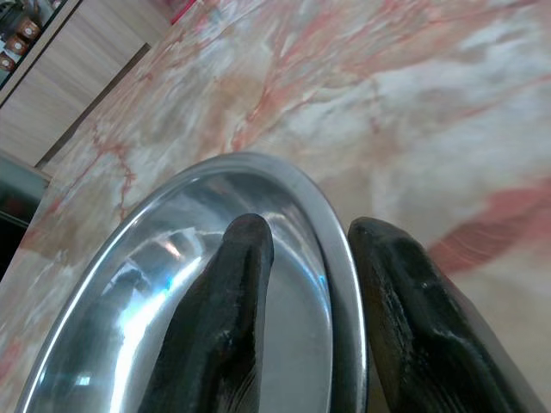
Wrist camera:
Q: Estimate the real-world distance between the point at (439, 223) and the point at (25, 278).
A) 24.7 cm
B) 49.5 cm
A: B
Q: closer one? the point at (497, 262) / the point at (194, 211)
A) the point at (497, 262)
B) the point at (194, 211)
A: A
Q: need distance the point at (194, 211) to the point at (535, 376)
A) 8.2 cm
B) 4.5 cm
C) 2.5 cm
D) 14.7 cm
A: D
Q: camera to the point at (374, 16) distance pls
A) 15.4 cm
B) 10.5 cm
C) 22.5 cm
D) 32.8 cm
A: C
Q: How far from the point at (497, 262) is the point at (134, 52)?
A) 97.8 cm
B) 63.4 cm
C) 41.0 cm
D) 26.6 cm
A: A
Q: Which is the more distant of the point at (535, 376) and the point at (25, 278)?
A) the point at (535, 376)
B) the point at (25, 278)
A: B
